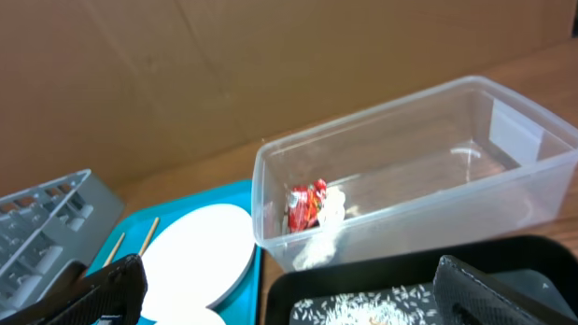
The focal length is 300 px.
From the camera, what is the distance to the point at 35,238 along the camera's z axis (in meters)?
0.46

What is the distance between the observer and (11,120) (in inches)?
24.92

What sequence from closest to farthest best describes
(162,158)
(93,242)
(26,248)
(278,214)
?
1. (278,214)
2. (26,248)
3. (93,242)
4. (162,158)

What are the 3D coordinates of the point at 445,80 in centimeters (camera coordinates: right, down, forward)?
(32.2, -16.8, 61.6)

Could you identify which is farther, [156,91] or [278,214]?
[156,91]

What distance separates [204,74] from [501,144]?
50.7 centimetres

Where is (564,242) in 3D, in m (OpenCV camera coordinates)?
(0.271, 0.078, 0.295)

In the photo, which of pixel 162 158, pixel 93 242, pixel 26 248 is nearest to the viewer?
pixel 26 248

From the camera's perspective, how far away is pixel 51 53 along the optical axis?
559 mm

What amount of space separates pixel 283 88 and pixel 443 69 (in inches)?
12.69

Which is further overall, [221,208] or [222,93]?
[222,93]

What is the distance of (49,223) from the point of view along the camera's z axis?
0.48m

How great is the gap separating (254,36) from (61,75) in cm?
38.6

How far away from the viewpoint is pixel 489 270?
0.975 feet

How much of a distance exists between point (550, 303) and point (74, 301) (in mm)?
341

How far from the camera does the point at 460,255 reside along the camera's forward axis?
295 mm

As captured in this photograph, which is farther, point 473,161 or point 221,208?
point 221,208

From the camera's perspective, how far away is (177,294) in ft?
1.31

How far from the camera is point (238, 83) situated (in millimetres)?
605

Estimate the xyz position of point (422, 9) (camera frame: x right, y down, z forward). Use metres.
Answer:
(0.240, -0.275, 0.539)

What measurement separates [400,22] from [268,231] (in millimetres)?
453

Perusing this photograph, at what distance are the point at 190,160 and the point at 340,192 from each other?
1.307ft

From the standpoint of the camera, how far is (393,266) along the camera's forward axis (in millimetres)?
308
